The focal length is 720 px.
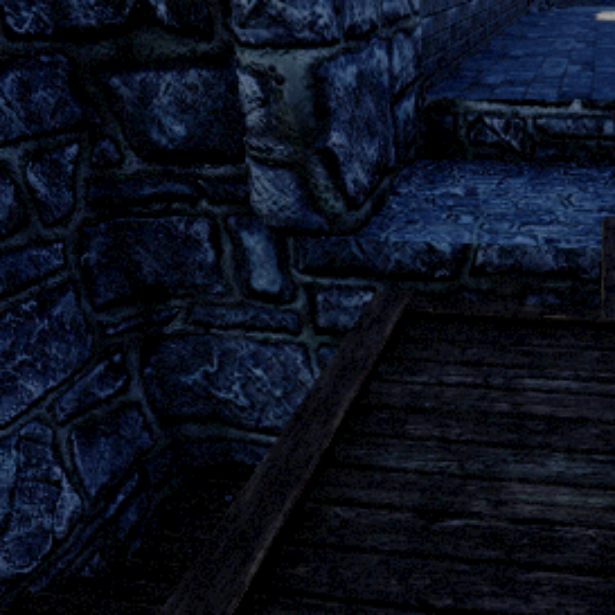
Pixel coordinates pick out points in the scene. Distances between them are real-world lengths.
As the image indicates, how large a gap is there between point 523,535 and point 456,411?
717 mm

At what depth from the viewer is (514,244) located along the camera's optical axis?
4.16 m

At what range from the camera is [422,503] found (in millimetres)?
2094

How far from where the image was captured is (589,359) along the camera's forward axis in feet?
9.08

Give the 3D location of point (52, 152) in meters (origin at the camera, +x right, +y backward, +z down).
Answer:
(-1.33, -4.58, -0.81)

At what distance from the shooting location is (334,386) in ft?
8.82

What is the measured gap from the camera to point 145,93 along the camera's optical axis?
462 centimetres

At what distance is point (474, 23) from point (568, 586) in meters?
7.85

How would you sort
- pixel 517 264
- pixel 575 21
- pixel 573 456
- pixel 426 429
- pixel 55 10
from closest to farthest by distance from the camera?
pixel 573 456
pixel 426 429
pixel 517 264
pixel 55 10
pixel 575 21

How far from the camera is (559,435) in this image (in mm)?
2310

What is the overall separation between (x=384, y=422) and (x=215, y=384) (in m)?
2.94

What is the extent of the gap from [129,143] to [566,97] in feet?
10.9

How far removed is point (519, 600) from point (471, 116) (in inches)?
188

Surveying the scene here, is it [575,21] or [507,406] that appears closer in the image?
[507,406]

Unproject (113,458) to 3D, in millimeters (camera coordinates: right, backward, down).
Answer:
(-1230, -5055, 1032)

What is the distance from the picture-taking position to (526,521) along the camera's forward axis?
1.95 meters

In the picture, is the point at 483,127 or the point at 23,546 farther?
the point at 483,127

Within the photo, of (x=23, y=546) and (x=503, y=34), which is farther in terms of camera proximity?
(x=503, y=34)

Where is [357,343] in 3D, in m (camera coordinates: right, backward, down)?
(0.22, -2.99, 0.16)

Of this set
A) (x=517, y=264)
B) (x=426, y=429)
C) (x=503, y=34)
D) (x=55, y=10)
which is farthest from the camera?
(x=503, y=34)

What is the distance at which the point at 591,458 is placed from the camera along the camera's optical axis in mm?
2171

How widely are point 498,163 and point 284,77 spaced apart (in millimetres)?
2435

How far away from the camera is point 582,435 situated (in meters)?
2.29
